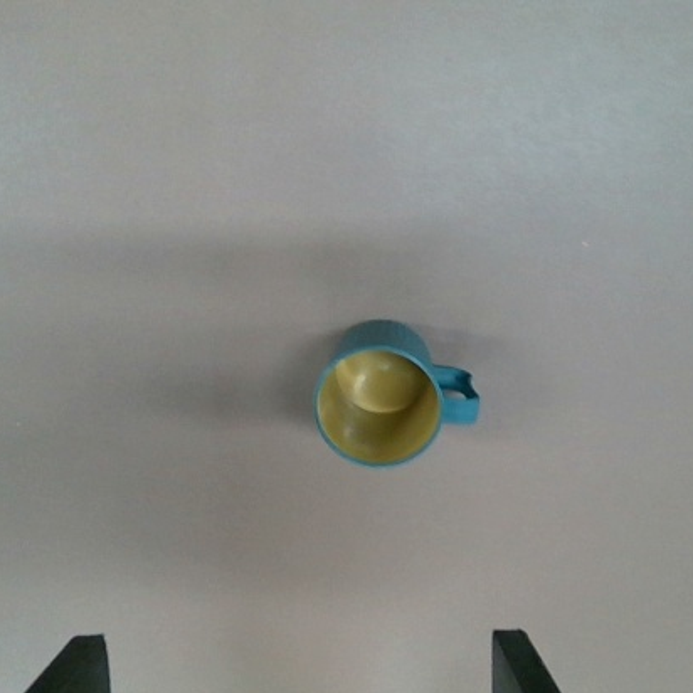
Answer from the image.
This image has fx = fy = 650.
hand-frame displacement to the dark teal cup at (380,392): Right 0.042 meters / up 0.031 meters / forward 0.341 meters.
